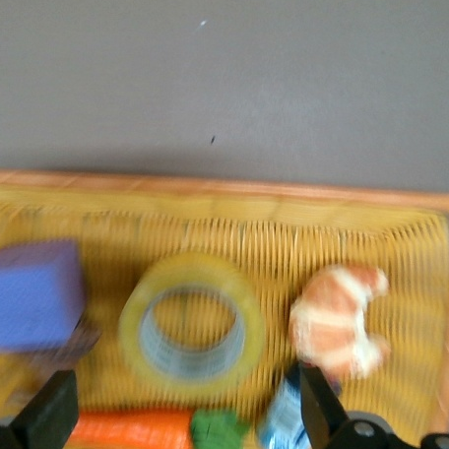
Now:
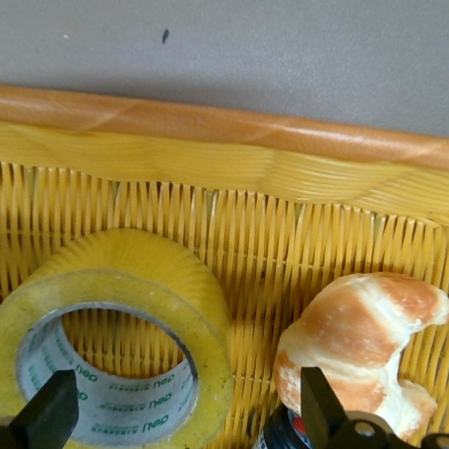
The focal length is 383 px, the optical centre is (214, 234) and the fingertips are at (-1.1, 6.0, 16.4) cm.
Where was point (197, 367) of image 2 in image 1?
[244, 321]
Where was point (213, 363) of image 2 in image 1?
[253, 319]
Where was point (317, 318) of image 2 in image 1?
[312, 291]
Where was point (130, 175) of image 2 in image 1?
[196, 215]
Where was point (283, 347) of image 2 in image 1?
[293, 312]
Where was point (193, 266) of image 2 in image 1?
[235, 268]
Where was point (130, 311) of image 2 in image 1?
[203, 292]
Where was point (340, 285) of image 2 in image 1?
[323, 271]
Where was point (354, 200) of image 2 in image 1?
[325, 222]
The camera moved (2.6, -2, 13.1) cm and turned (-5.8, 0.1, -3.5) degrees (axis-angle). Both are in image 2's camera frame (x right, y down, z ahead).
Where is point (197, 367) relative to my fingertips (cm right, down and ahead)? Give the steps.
Match in image 1: (244, 321)
Lens distortion: small
Corrected for the turn = (244, 321) rotated by (5.8, -0.1, 3.5) degrees = (239, 283)
Shift in y = 283 - 367 = -84 px
Pixels from centre = 283 - 234 = 49 px
Depth = (focal length * move down - pixels from centre * move ahead) / shift = (383 * (-2) - 49 * 13.1) / (-84) = (-766 - 641.9) / (-84) = -1407.9 / (-84) = 16.8 cm
Right of the camera = (x - centre x) * depth / focal length = (197 - 214) * 16.8 / 383 = -0.7 cm
Down from the camera = (y - centre y) * depth / focal length = (367 - 234) * 16.8 / 383 = 5.8 cm
Offset = (right, down, depth) - fingertips = (-0.7, 5.8, 16.8) - (-1.1, 6.0, 16.4) = (0.4, -0.2, 0.4) cm
Between the fingers? yes
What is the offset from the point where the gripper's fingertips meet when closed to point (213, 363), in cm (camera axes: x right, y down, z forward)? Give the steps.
Match in image 1: (253, 319)
Lens distortion: small
Corrected for the turn = (253, 319) rotated by (5.8, -0.1, 3.5) degrees = (248, 281)
Shift in y = 281 - 363 = -82 px
Pixels from centre = 281 - 234 = 47 px
Depth = (focal length * move down - pixels from centre * move ahead) / shift = (383 * (-2) - 47 * 13.1) / (-82) = (-766 - 615.7) / (-82) = -1381.7 / (-82) = 16.9 cm
Right of the camera = (x - centre x) * depth / focal length = (213 - 214) * 16.9 / 383 = 0.0 cm
Down from the camera = (y - centre y) * depth / focal length = (363 - 234) * 16.9 / 383 = 5.7 cm
Offset = (right, down, depth) - fingertips = (0.0, 5.7, 16.9) - (-1.1, 6.0, 16.4) = (1.1, -0.3, 0.5) cm
Between the fingers? yes
